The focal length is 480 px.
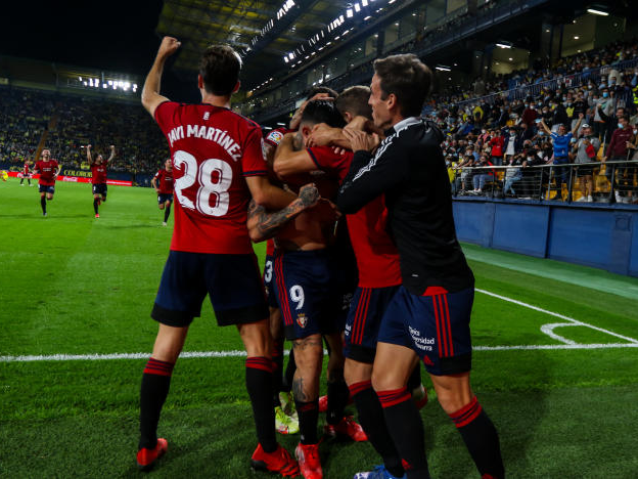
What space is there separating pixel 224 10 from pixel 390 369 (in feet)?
134

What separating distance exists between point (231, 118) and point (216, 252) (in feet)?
2.39

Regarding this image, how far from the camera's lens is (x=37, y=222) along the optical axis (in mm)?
13943

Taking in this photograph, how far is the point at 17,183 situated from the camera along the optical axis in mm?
33367

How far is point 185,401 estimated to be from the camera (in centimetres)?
354

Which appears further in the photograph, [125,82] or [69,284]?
[125,82]

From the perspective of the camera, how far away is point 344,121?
8.82 feet

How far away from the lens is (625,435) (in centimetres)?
336

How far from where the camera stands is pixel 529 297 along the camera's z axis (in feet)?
26.8

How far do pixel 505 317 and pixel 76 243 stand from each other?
9347 millimetres

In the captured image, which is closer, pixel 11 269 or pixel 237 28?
pixel 11 269

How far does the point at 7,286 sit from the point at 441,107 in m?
25.2

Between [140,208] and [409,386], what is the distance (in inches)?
827

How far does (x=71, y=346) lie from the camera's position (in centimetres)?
451

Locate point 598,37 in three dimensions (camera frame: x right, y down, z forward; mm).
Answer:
(16177, -11686, 27848)

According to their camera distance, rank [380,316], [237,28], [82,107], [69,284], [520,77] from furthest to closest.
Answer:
[82,107], [237,28], [520,77], [69,284], [380,316]

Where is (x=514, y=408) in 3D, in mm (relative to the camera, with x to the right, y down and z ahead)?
(1524, 1318, 3741)

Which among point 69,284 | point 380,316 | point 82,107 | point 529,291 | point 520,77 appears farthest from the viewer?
point 82,107

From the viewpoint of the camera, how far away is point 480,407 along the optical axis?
2.16 m

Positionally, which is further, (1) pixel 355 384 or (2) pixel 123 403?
(2) pixel 123 403

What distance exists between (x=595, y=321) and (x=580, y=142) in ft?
23.3

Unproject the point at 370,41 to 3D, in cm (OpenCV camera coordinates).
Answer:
(436, -1674, 4052)

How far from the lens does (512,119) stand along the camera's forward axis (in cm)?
1971
